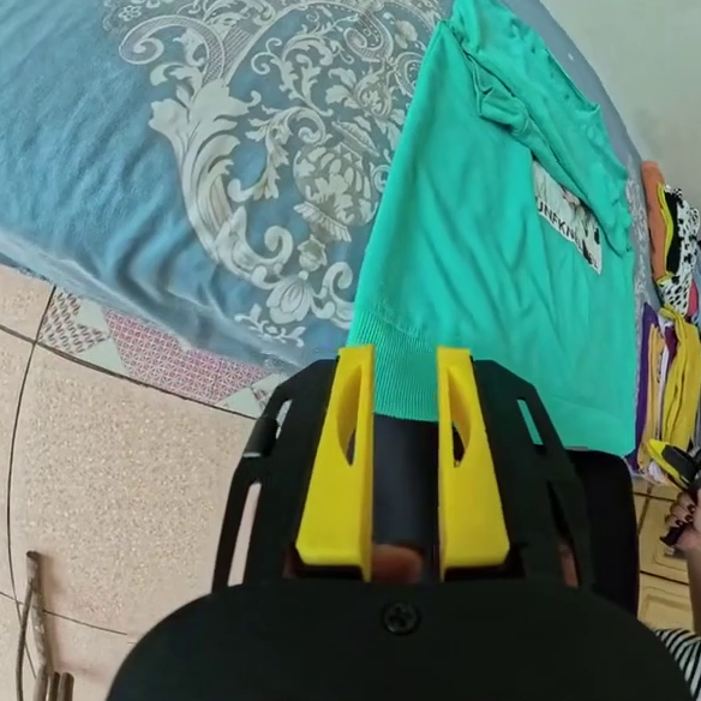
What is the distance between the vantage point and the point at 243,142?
0.214m

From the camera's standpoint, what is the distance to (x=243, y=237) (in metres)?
0.213

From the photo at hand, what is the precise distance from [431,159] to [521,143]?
0.207 meters

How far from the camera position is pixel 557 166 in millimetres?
418

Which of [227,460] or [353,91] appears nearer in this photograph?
[353,91]

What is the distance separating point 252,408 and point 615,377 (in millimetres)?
799

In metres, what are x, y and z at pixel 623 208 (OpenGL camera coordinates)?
(0.557, 0.309, -0.514)

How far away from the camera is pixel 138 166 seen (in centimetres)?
18.0

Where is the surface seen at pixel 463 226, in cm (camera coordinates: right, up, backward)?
(11.0, 12.5, -31.0)

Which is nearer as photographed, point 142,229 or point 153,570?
point 142,229

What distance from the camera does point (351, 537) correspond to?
0.064m

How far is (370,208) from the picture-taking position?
26.5 centimetres

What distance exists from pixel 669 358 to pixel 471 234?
0.752 meters

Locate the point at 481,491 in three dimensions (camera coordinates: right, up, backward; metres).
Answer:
(0.029, -0.032, -0.068)

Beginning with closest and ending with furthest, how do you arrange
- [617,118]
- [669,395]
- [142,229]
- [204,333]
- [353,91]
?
[142,229]
[353,91]
[204,333]
[669,395]
[617,118]

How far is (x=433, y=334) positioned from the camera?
0.278 metres

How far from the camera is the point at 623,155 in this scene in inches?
26.69

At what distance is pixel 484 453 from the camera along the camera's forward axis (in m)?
0.077

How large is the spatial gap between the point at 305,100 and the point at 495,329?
10.87 inches

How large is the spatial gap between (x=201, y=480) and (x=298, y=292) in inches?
26.81

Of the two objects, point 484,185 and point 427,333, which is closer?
point 427,333

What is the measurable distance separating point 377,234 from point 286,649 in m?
0.257

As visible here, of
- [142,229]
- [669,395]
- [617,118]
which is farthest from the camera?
[617,118]
